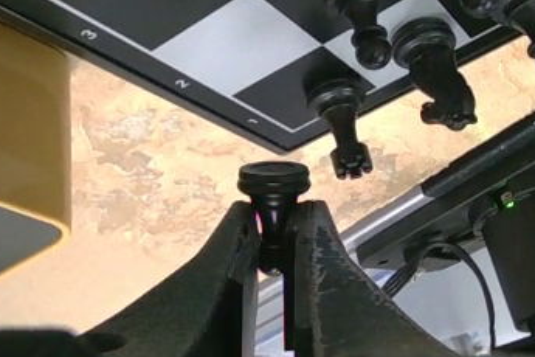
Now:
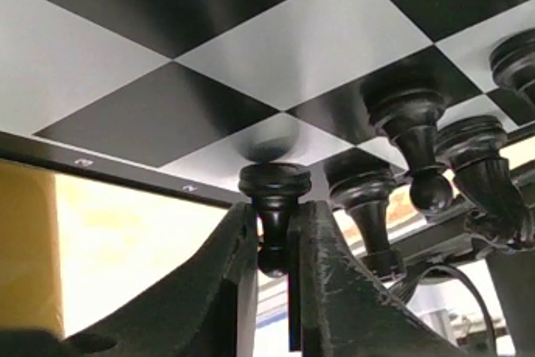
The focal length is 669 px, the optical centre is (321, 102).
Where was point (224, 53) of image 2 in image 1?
out of view
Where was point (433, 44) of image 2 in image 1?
out of view
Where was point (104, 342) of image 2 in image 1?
on the gripper
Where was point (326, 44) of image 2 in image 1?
out of view
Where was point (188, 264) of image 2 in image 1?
on the gripper
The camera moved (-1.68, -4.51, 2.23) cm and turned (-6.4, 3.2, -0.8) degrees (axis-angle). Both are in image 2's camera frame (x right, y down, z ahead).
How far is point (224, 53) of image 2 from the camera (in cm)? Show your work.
Same point in image 1: out of view, so can't triangulate
Estimated depth ≈ 10.2 cm
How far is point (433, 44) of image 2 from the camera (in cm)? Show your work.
Same point in image 1: out of view, so can't triangulate
Estimated depth ≈ 11.6 cm
